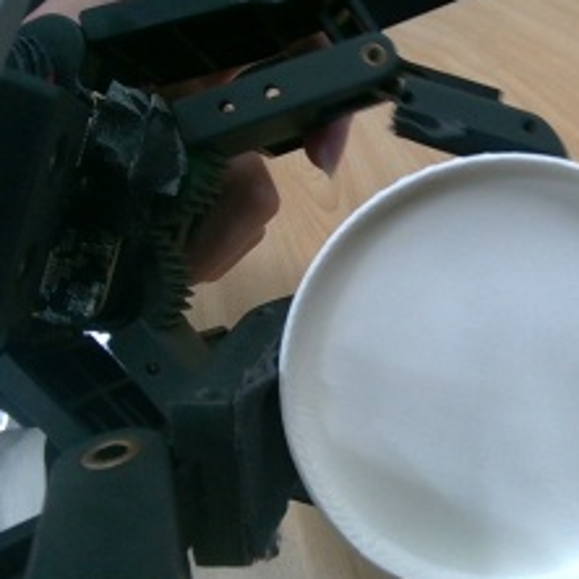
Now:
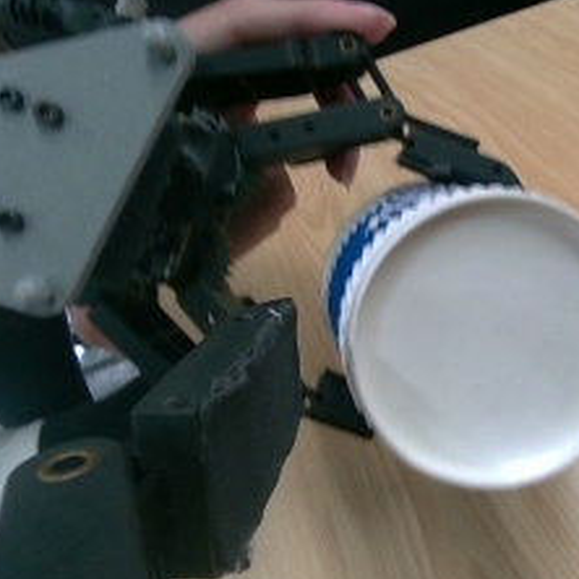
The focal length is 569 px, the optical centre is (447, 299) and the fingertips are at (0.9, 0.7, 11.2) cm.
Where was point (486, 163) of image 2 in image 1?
[513, 117]
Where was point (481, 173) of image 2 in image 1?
[507, 132]
